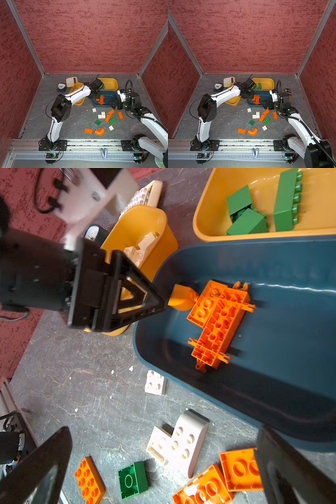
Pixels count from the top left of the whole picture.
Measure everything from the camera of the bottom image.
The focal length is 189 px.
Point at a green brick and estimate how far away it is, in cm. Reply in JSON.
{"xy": [132, 480], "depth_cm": 24.6}
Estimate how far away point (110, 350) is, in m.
0.387
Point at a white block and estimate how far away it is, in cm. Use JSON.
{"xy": [178, 441], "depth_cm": 22.8}
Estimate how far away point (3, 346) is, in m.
0.648
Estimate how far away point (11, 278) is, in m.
0.137
